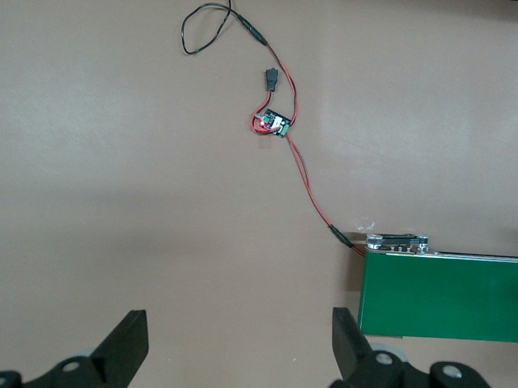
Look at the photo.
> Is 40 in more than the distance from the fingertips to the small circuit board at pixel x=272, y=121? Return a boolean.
true
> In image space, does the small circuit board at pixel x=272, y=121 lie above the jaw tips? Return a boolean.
true
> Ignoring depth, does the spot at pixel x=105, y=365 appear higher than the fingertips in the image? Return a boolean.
false
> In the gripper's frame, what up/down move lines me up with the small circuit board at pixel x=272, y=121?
6.4 in up
